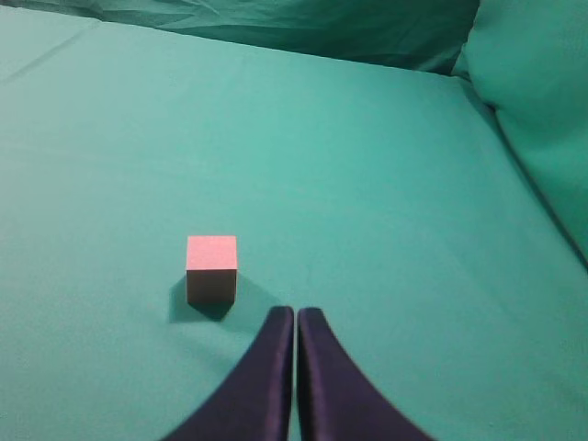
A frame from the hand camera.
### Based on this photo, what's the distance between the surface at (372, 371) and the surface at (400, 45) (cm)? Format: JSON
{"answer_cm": 43}

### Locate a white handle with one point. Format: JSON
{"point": null}

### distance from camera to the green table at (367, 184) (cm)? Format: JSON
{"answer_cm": 38}

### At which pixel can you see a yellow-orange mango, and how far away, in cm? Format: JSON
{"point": null, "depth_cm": null}

